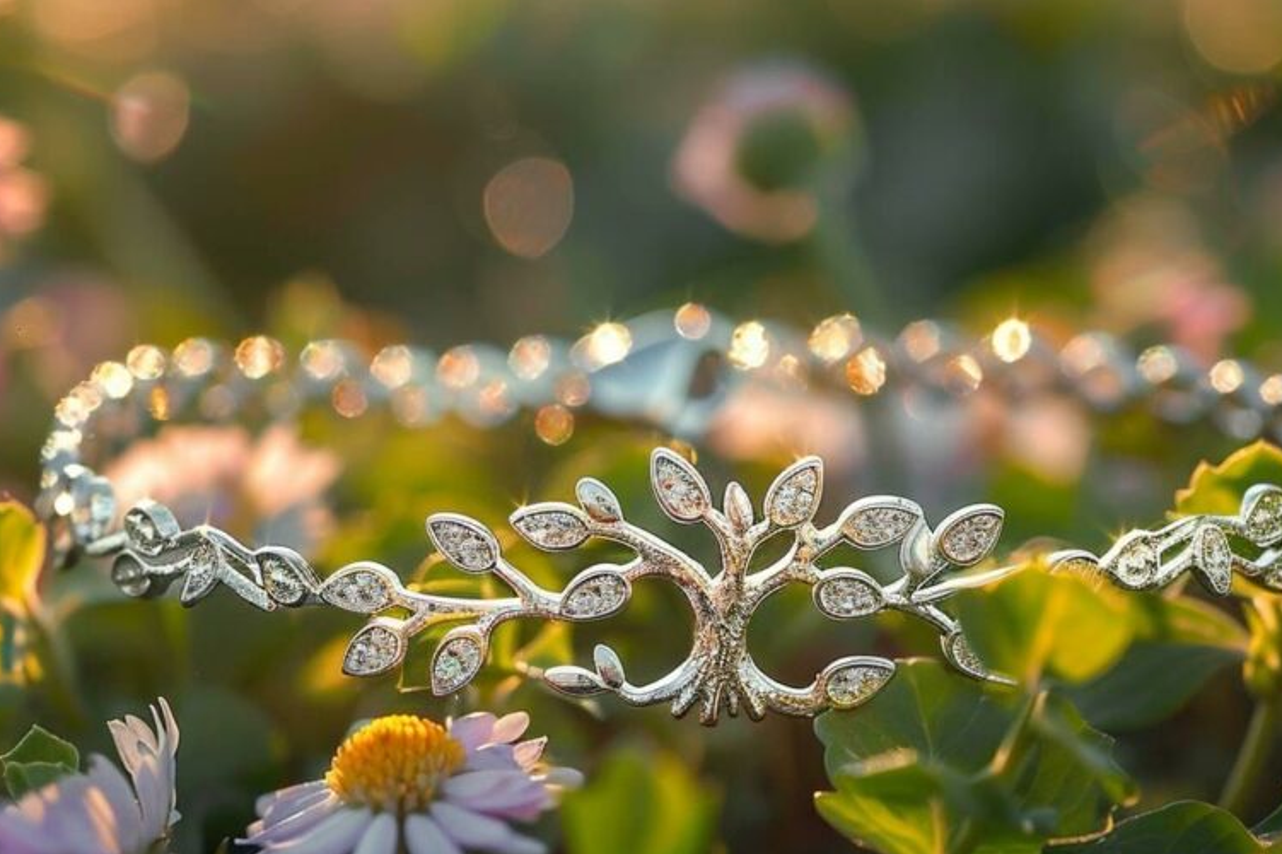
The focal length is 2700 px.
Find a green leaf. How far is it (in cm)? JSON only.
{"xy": [946, 772], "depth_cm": 11.3}
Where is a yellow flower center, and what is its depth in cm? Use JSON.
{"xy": [393, 764], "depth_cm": 12.3}
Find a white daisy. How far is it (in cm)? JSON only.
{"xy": [407, 805], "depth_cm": 12.2}
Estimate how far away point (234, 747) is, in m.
0.135
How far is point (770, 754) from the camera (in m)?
0.145
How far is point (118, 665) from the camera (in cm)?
15.1
